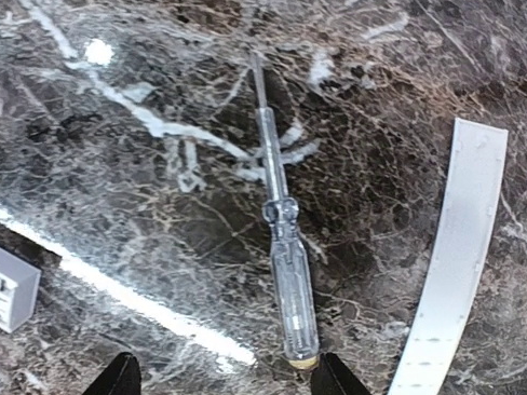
Would 3cm of travel straight ahead put the fingertips further forward than the screwdriver near 287,258? Return a boolean.
Answer: False
Hey, the gripper's getting a bit close to the screwdriver near 287,258 — which way should it scoot sideways to back off?
Answer: Left
